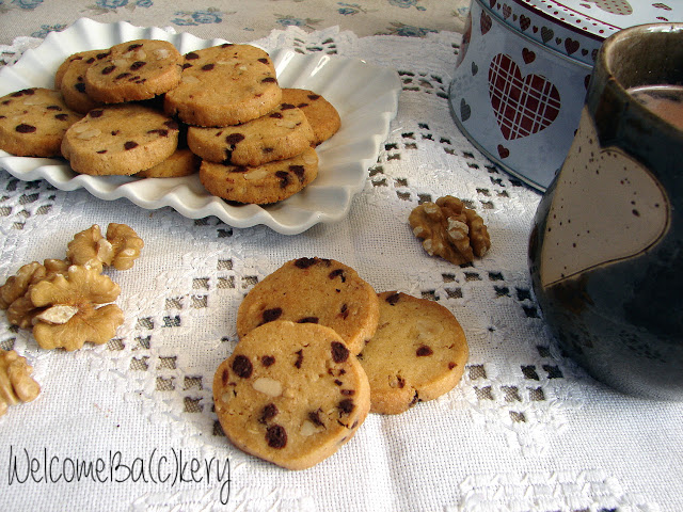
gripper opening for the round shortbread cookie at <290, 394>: 5.0 centimeters
